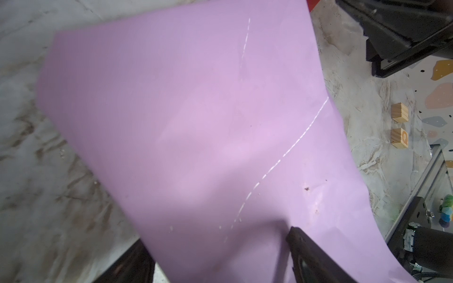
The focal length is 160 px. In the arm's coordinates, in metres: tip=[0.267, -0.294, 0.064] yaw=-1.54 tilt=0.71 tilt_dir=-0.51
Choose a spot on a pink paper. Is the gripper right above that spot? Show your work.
Pink paper: at (184, 96)
Going straight down, the gripper lands at: (196, 217)
Gap right in the image ≈ -0.027 m
Gap up in the image ≈ 0.073 m
Image right, in the arm's axes = (cos(yaw), sin(yaw)) = (cos(-1.54), sin(-1.54)) = (0.031, -1.000)
Image up, in the arm's axes = (-sin(yaw), cos(yaw)) = (1.000, 0.031)
Move = gap right · image right + gap up · image up = -0.027 · (0.031, -1.000) + 0.073 · (1.000, 0.031) = (0.072, 0.029) m
Goal = tip + move = (0.267, -0.294) + (0.072, 0.029) = (0.339, -0.265) m
Distance to move = √(0.072² + 0.029²) = 0.078 m
Lined up (within 0.02 m)? 0.078 ≥ 0.02, so no
